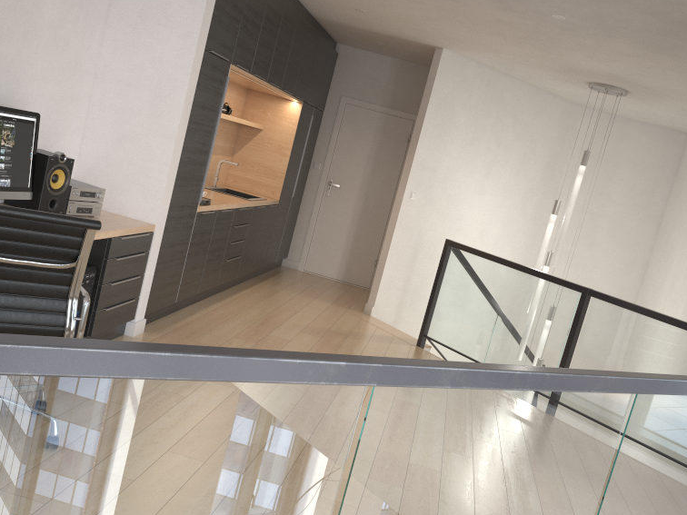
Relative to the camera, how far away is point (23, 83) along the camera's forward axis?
4.43 meters

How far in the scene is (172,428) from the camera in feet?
4.67

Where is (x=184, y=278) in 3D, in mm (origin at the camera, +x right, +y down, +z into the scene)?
(-1186, 157, 6055)

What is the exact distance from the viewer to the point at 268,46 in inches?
260

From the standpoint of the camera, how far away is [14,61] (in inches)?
169

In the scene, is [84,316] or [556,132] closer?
[84,316]

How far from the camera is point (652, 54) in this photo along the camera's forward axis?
18.3ft

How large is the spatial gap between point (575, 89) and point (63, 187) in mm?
5373

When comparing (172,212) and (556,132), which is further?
(556,132)

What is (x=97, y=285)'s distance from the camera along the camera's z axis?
463 centimetres

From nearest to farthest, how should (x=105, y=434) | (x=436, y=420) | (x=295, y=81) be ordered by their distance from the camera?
(x=105, y=434)
(x=436, y=420)
(x=295, y=81)

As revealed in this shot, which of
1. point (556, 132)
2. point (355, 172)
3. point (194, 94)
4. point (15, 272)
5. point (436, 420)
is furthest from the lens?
point (355, 172)

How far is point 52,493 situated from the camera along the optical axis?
133 centimetres

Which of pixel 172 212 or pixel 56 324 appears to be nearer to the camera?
pixel 56 324

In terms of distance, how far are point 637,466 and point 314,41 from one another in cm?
649

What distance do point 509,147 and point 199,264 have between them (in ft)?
12.7

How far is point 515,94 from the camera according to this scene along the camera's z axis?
8468 millimetres

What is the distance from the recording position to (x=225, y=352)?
144 centimetres

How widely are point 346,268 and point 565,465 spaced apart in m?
7.56

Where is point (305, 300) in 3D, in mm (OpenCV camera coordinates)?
(-374, 426, 8027)

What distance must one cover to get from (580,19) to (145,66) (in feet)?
9.07

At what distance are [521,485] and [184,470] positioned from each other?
3.28 feet

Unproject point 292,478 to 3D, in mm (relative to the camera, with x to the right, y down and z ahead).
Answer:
(-103, 445, 1616)
